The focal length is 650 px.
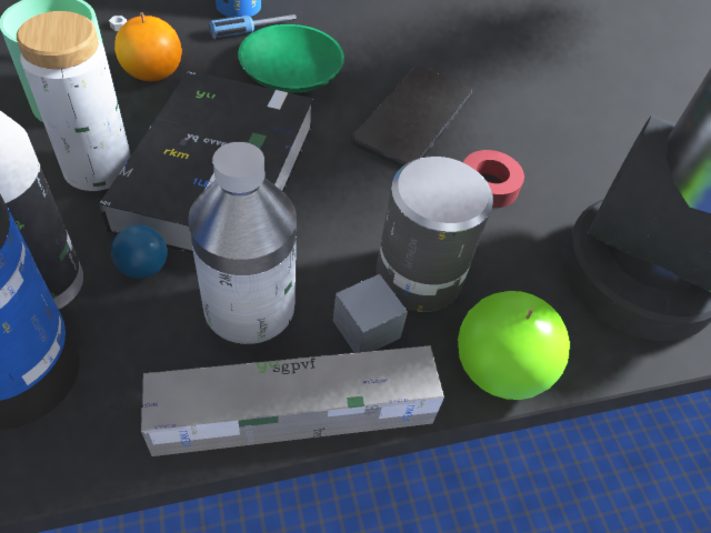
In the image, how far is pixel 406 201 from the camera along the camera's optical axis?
1.501 ft

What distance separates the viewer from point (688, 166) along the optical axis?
17.54 inches

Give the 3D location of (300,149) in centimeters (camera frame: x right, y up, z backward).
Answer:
(-5.4, 11.5, -63.7)

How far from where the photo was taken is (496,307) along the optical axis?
0.461 m

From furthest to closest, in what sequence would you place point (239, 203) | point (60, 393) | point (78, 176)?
point (78, 176) > point (60, 393) > point (239, 203)

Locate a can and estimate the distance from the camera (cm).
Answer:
(432, 231), 45.1 cm

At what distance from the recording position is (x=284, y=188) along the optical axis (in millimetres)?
604

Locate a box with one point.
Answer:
(288, 400)

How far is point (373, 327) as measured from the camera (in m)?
0.476

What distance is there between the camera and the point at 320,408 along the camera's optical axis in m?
0.428

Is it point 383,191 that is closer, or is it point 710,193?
point 710,193

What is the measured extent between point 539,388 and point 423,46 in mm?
464

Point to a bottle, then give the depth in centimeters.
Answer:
[244, 252], 40.3 centimeters

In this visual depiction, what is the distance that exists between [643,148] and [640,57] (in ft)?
1.264

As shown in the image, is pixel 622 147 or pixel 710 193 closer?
pixel 710 193

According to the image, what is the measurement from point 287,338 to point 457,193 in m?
0.172

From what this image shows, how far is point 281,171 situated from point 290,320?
0.149 m

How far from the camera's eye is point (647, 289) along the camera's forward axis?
20.69 inches

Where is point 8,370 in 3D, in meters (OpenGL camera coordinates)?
(-0.212, -0.064, -0.399)

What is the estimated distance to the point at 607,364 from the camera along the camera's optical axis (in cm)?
52.0

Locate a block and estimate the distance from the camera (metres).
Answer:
(369, 314), 0.482 metres
